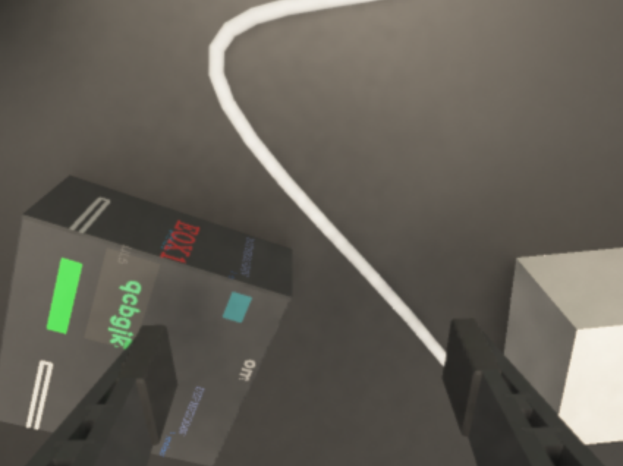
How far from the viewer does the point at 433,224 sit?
175 millimetres

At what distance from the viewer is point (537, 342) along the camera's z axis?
0.173 meters

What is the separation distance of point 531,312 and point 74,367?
0.164 m

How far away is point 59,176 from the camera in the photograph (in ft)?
0.529

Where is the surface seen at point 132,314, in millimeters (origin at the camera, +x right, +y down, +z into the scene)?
(-56, 26, 149)

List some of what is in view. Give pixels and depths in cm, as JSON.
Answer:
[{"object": "block", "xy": [610, 339], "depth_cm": 14.7}, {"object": "box", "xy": [123, 283], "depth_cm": 14.3}]

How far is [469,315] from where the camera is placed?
0.196m

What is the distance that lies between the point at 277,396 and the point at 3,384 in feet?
0.346

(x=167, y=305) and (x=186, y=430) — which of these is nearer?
(x=167, y=305)

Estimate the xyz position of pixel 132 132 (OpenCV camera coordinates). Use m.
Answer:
(-0.059, -0.033, 0.155)

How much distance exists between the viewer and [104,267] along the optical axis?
14.0 centimetres

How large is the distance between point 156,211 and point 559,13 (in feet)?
0.478

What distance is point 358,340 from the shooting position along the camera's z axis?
200 millimetres

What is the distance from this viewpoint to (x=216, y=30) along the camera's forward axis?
0.464ft

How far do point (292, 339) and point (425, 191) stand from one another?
0.273 feet

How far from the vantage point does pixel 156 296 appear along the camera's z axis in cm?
14.6

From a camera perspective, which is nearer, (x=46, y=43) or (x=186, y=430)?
(x=46, y=43)
